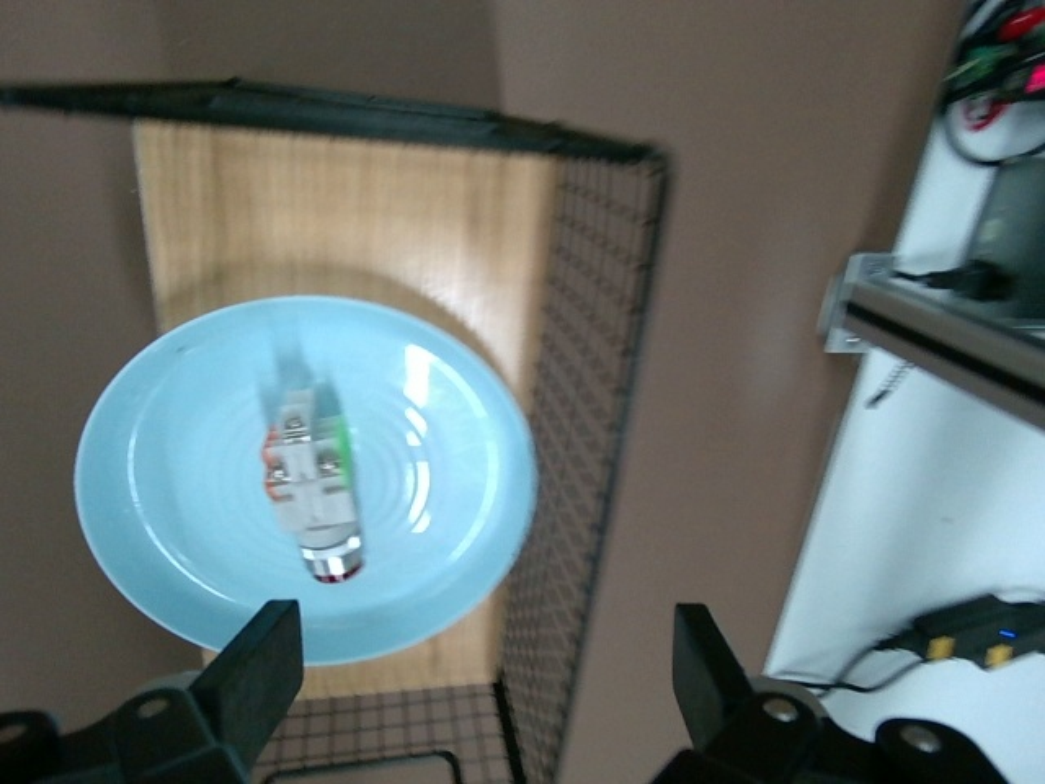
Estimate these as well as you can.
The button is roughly 3.5 cm across.
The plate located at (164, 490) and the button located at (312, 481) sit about 6.4 cm from each other.
